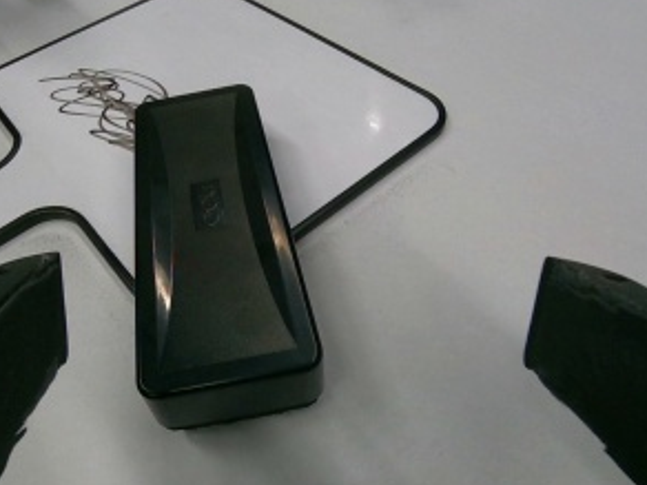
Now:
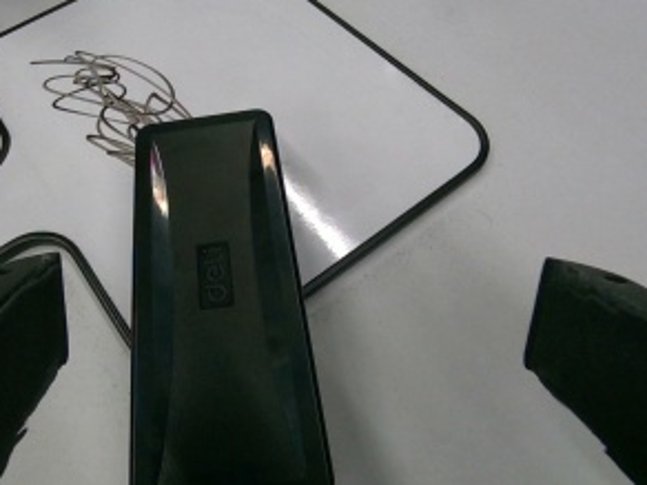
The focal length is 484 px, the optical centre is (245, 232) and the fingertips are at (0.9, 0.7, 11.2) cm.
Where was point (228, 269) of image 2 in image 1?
[219, 198]
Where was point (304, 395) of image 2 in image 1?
[292, 288]
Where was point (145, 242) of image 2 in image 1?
[144, 187]
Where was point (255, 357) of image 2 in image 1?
[247, 260]
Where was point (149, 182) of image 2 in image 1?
[145, 143]
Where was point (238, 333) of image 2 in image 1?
[230, 244]
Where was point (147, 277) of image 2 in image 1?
[147, 214]
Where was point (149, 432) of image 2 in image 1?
[152, 320]
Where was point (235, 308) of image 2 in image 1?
[227, 227]
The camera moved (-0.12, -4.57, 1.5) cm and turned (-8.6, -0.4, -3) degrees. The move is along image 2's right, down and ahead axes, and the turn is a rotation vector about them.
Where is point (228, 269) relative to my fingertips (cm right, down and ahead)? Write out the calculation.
In image 1: (219, 198)
Lens distortion: small
Without the rotation = (219, 198) rotated by (8.6, 0.4, 3) degrees = (226, 122)
Disparity in y = 122 - 269 = -147 px
Pixels from centre = 122 - 232 = -110 px
Depth = (focal length * move down - pixels from centre * move ahead) / disparity = (484 * (-4.57) - (-110) * 1.5) / (-147) = (-2211.88 - (-165)) / (-147) = -2046.88 / (-147) = 13.9 cm
Right of the camera = (x - centre x) * depth / focal length = (228 - 245) * 13.9 / 484 = -0.5 cm
Down from the camera = (y - centre y) * depth / focal length = (269 - 232) * 13.9 / 484 = 1.1 cm
From the fingertips = (right, down, depth) - fingertips = (-0.5, 1.1, 13.9) - (0.9, 0.7, 11.2) = (-1.4, 0.4, 2.7) cm
If I closed now, would that point be between the fingertips? no
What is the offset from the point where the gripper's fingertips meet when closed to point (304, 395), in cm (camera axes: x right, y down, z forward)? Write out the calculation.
In image 1: (292, 288)
Lens distortion: small
Without the rotation = (292, 288) rotated by (8.6, 0.4, 3) degrees = (294, 218)
Disparity in y = 218 - 395 = -177 px
Pixels from centre = 218 - 232 = -14 px
Depth = (focal length * move down - pixels from centre * move ahead) / disparity = (484 * (-4.57) - (-14) * 1.5) / (-177) = (-2211.88 - (-21)) / (-177) = -2190.88 / (-177) = 12.4 cm
Right of the camera = (x - centre x) * depth / focal length = (304 - 245) * 12.4 / 484 = 1.5 cm
Down from the camera = (y - centre y) * depth / focal length = (395 - 232) * 12.4 / 484 = 4.2 cm
From the fingertips = (right, down, depth) - fingertips = (1.5, 4.2, 12.4) - (0.9, 0.7, 11.2) = (0.6, 3.5, 1.2) cm
If I closed now, would that point be between the fingertips? no
